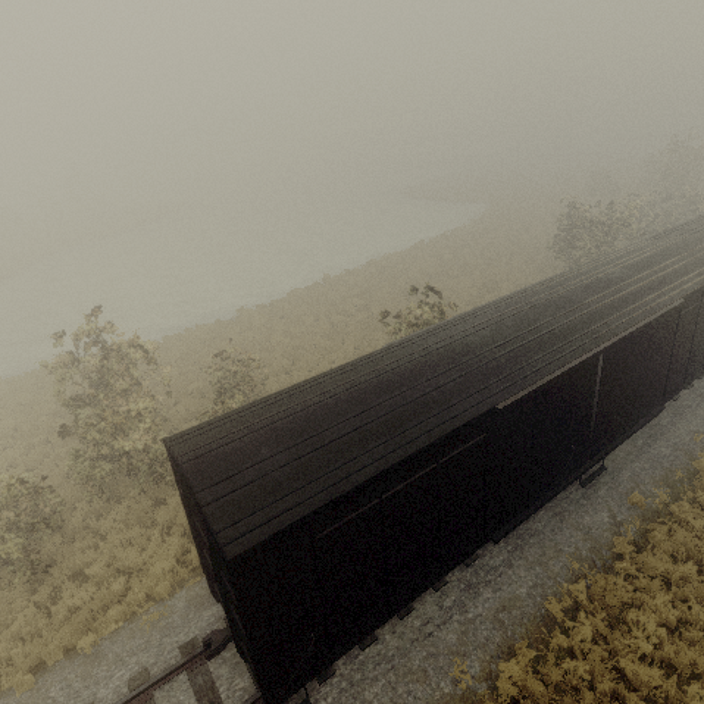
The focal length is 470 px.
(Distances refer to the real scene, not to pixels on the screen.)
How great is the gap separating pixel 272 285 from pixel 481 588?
27206 millimetres

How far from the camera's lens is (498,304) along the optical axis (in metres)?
13.3

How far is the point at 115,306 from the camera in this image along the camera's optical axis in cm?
3399

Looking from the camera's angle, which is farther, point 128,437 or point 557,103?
point 557,103

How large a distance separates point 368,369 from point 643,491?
901cm

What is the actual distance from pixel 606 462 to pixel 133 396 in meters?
14.9

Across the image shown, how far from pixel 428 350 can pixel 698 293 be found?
347 inches

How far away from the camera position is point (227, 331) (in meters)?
26.6

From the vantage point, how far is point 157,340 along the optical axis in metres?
27.4

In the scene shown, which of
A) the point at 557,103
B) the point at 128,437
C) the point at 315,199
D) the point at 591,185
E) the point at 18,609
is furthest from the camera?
the point at 557,103

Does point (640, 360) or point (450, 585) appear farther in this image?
point (640, 360)

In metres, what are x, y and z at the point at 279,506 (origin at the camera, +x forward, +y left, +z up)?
(7.43, 1.10, -2.32)

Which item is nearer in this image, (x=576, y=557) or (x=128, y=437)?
(x=576, y=557)

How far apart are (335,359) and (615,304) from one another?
13161 mm

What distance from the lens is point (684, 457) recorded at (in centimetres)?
1455

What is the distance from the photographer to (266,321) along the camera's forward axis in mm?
27305

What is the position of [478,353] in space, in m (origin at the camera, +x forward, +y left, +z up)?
(10.64, -2.84, 0.02)

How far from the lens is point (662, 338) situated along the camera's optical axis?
1308cm

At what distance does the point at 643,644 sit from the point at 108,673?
36.5 ft

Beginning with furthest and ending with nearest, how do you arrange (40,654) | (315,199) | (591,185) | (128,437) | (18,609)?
1. (315,199)
2. (591,185)
3. (128,437)
4. (18,609)
5. (40,654)
